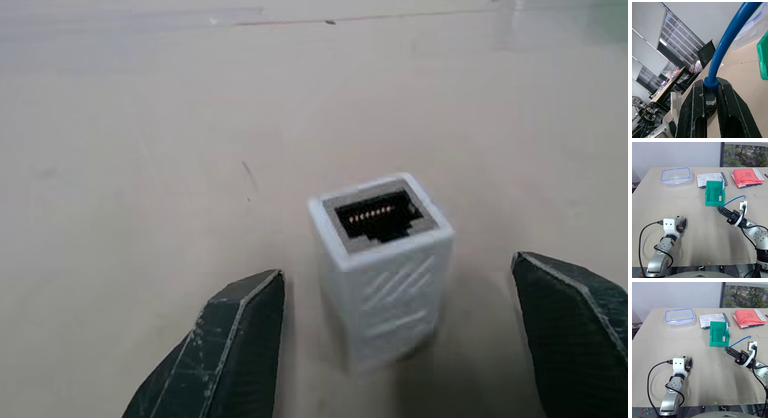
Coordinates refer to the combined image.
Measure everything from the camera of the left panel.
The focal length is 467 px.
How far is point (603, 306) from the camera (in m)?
0.070
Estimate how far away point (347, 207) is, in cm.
9.1
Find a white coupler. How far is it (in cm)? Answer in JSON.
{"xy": [381, 275], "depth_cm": 8.3}
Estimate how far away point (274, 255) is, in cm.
11.4
